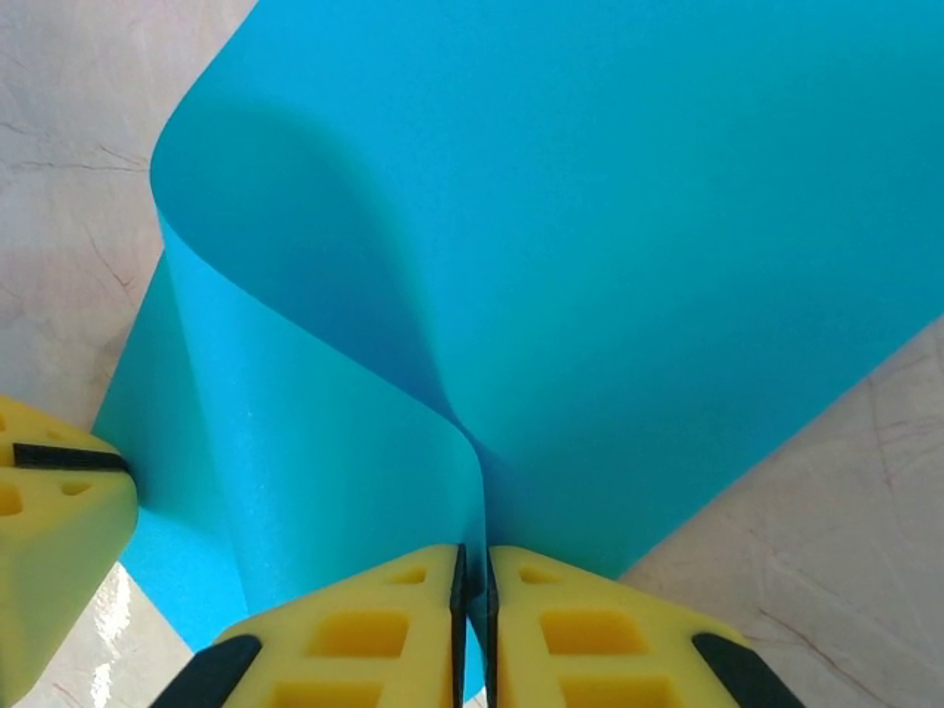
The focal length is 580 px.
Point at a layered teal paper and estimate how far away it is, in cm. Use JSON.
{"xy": [516, 269], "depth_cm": 8.0}
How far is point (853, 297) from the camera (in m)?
0.064
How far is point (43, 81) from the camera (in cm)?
11.6
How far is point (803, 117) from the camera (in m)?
0.062
